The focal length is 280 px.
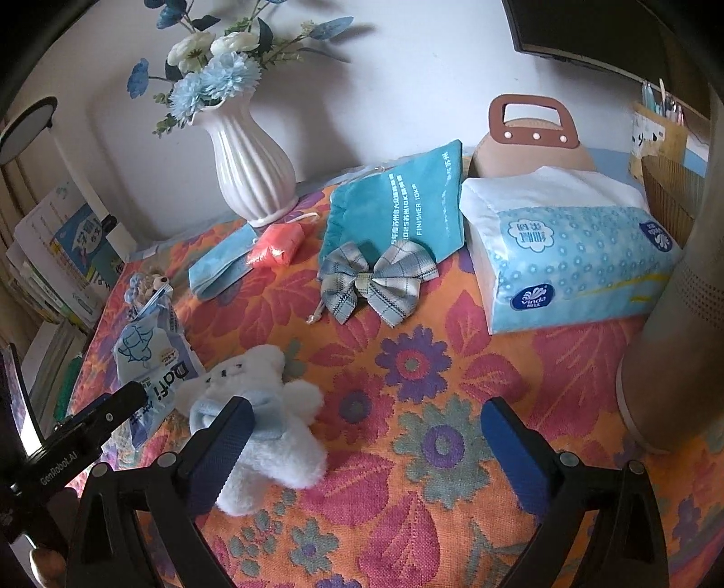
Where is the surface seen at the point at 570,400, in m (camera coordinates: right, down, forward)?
(0.100, 0.039, 0.105)

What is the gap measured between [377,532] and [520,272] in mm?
128

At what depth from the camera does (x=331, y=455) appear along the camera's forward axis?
12.6cm

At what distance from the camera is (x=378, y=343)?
0.531ft

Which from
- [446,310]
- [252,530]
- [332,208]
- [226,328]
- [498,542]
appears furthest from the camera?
[332,208]

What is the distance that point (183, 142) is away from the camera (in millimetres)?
319

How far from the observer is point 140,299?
0.24 metres

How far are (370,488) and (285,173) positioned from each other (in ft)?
1.07

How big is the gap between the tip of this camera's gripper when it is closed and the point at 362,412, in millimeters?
14

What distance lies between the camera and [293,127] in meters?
0.33

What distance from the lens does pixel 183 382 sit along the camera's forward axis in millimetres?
147

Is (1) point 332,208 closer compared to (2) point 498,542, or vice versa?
(2) point 498,542

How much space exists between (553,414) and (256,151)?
0.35 meters

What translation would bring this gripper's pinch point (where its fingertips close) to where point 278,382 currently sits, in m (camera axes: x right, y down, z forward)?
(-0.048, -0.003, 0.013)

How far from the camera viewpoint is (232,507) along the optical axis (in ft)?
0.31

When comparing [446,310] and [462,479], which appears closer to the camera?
[462,479]

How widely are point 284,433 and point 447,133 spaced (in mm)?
427

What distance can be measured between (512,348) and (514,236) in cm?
6.2

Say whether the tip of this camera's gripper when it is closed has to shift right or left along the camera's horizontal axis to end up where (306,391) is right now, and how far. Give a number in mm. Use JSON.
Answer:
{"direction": "left", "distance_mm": 31}

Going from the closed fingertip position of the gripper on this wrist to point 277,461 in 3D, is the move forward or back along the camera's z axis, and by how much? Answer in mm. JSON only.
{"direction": "back", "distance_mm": 24}

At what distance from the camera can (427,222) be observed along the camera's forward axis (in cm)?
19.1

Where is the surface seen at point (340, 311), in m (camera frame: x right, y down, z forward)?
(-0.016, -0.006, 0.176)

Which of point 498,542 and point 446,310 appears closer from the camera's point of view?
point 498,542

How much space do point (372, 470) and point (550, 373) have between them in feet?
0.33

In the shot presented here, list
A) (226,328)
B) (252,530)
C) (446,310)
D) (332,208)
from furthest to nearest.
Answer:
1. (332,208)
2. (226,328)
3. (446,310)
4. (252,530)

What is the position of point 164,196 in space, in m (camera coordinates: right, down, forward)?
(-0.382, -0.236, 0.391)

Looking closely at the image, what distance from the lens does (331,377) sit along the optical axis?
15.6 cm
